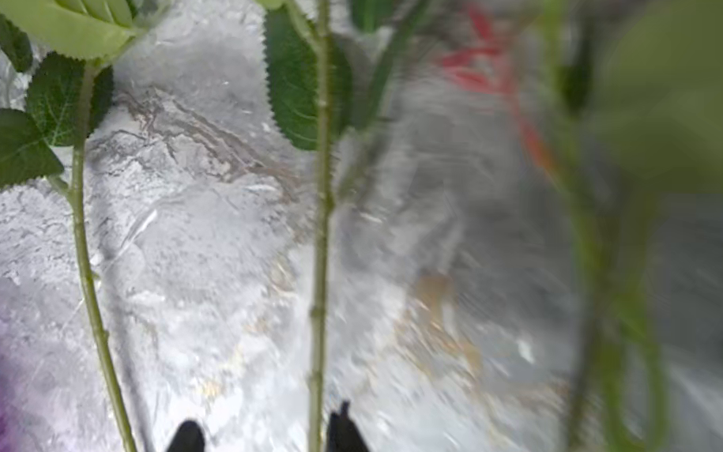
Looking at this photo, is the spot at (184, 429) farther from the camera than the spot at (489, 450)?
nope
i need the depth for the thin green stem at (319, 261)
17.8 centimeters
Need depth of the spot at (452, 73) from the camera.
17.0 centimeters
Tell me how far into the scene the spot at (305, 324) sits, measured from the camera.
18.0 centimeters
